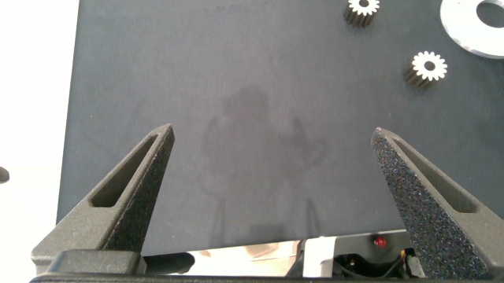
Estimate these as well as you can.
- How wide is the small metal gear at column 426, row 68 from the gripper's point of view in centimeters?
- 3.9 centimetres.
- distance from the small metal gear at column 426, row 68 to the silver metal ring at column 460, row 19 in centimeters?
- 10.8 centimetres.
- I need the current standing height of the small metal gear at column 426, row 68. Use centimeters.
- 2.6 centimetres.
